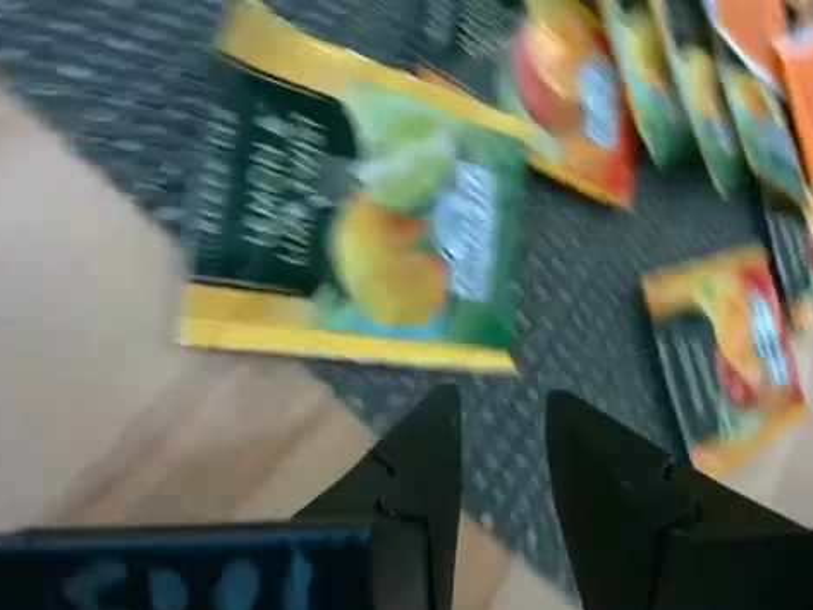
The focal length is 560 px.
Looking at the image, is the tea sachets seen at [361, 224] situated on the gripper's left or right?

left

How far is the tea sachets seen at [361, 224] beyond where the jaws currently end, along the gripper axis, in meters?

approximately 0.020 m

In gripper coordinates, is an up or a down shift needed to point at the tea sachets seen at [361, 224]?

up

